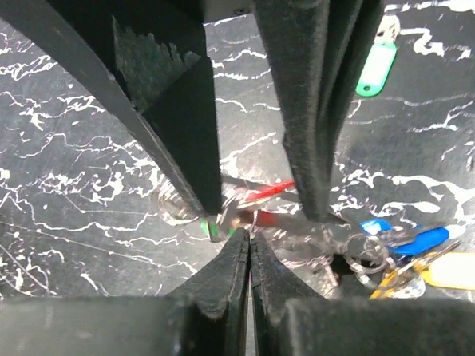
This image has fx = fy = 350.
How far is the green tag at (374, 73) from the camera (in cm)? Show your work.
Real size ≈ 4.8 cm
Opposite edges: (366, 96), (387, 42)
Size in pixels = sqrt((387 - 366)^2 + (96 - 42)^2) = 58 px
Distance = focal length * real size / size in pixels = 350 * 4.8 / 58 = 29.0 cm
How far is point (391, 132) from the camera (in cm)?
25.5
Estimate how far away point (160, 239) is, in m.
0.31
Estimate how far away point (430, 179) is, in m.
0.24
